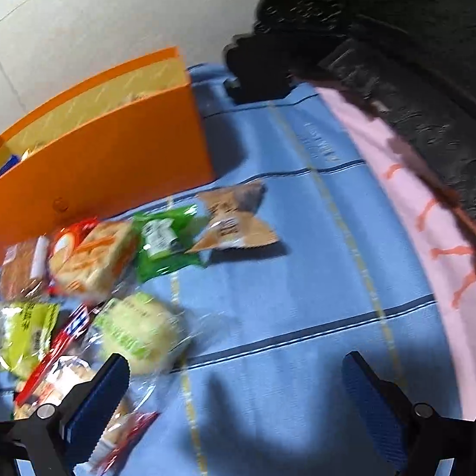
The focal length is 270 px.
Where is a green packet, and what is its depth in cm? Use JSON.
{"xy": [166, 232], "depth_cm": 21.0}
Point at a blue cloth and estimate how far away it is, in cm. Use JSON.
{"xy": [289, 458], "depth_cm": 14.8}
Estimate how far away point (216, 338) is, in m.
0.194
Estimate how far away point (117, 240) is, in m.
0.208
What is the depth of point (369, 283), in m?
0.195
